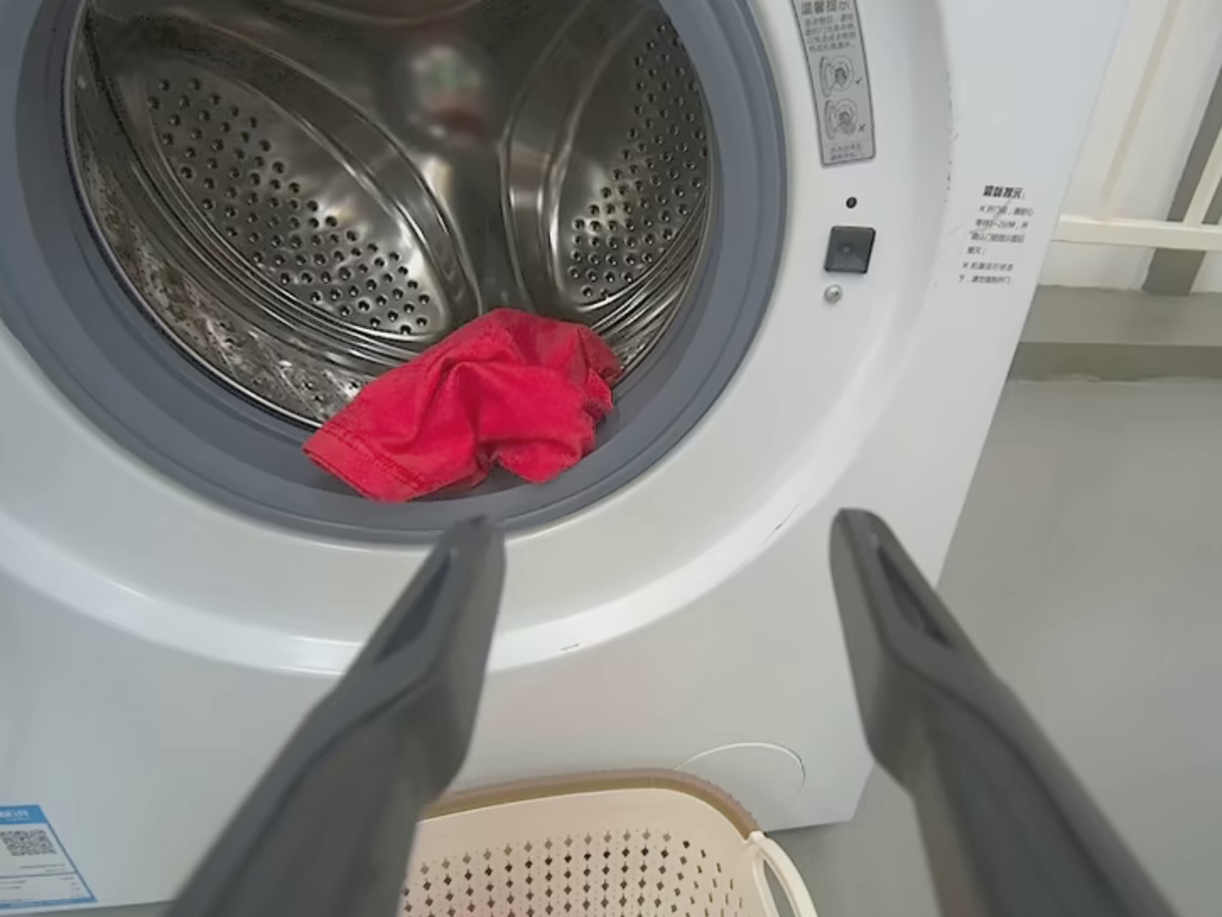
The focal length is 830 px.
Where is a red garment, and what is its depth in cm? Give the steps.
Pixel: (502, 392)
Endpoints: (360, 492), (603, 343)
Size in the image = sqrt((603 - 360)^2 + (492 - 343)^2) = 285 px
True size: about 14.7 cm
Depth = focal length * true size / size in the image = 830 * 14.7 / 285 = 42.8 cm
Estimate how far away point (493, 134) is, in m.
0.654
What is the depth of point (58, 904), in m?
0.496
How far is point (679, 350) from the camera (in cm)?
40.5
